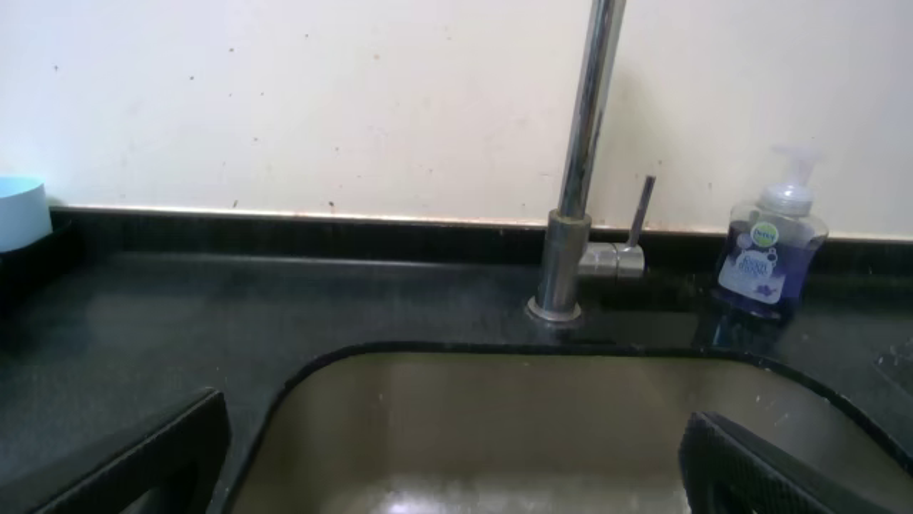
<question>What is the up/down distance the TCP must travel in the tool frame to align with the sink basin @ 407,433 (centimetres)?</question>
<answer>23.2 cm down</answer>
<question>Check the distance from my fingertips to the steel faucet @ 575,257. Report lengths in centimetres.</question>
<answer>34.7 cm</answer>
<question>Is the sink basin @ 407,433 to the gripper's left or to its right?</question>
<answer>left</answer>
<question>How much approach distance remains between the fingertips and the sink basin @ 407,433 (centimetres)?</question>
<answer>19.7 cm</answer>
